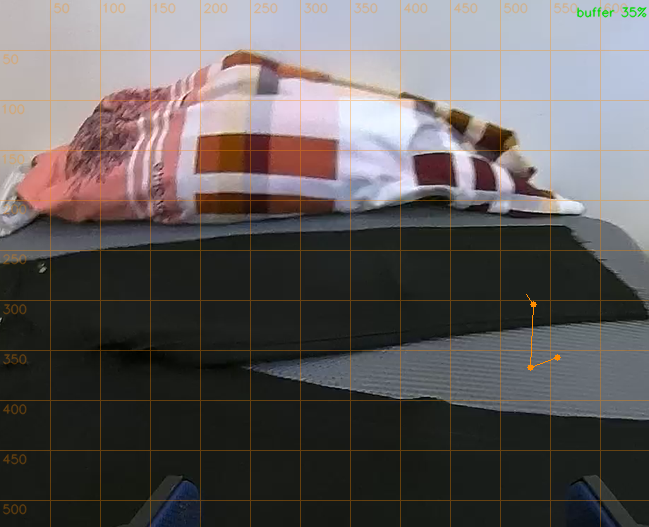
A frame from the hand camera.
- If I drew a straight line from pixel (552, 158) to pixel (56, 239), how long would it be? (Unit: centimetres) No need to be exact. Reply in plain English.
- Approximately 75 centimeters.
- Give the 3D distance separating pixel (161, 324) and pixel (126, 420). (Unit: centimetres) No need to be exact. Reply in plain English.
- Just about 10 centimeters.
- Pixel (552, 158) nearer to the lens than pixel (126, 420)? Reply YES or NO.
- NO.
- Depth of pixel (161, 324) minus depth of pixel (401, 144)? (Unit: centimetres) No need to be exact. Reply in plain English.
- Depth difference is -18 centimeters.
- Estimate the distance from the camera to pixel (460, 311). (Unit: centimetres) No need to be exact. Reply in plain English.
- The camera is 36 centimeters from pixel (460, 311).
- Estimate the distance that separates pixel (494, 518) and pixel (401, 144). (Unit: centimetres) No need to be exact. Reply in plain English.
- About 43 centimeters.
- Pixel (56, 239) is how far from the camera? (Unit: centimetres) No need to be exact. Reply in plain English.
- 54 centimeters.
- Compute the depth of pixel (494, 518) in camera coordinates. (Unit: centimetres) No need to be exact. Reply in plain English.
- Pixel (494, 518) sits about 20 centimeters away.
